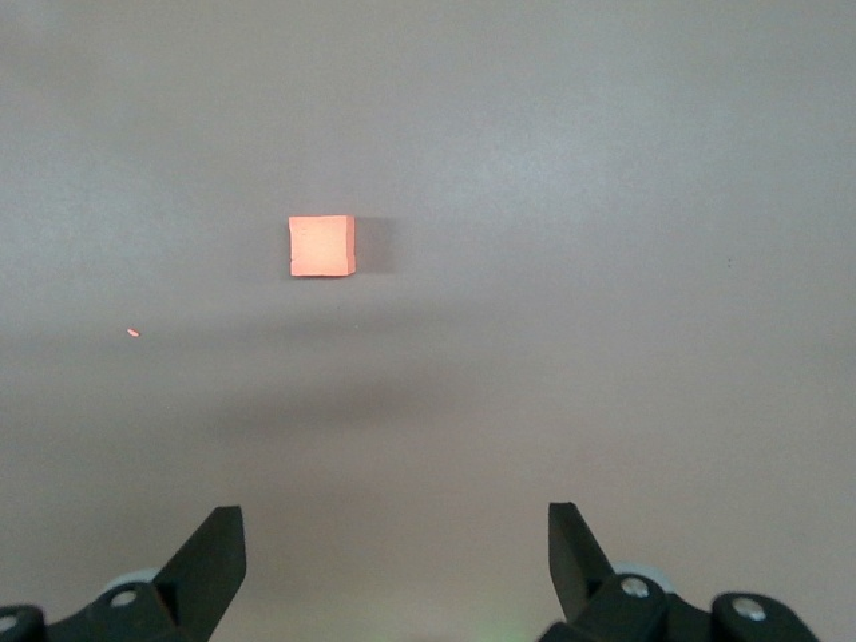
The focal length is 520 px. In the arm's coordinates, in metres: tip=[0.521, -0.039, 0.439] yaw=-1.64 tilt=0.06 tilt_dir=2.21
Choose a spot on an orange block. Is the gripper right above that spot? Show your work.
Orange block: at (323, 240)
Going straight down, the gripper lands at: (437, 313)
Offset right in the image ≈ -0.115 m
Offset up in the image ≈ 0.086 m
Image right, in the arm's axes = (cos(yaw), sin(yaw)) = (cos(-1.64), sin(-1.64)) = (-0.069, -0.998)
Image up, in the arm's axes = (-sin(yaw), cos(yaw)) = (0.998, -0.069)
Move = offset right × image right + offset up × image up = -0.115 × (-0.069, -0.998) + 0.086 × (0.998, -0.069) = (0.094, 0.109) m
Target = tip + move = (0.521, -0.039) + (0.094, 0.109) = (0.615, 0.070) m
Distance to move = √(0.094² + 0.109²) = 0.144 m
Lined up (within 0.02 m)? 0.144 ≥ 0.02, so no
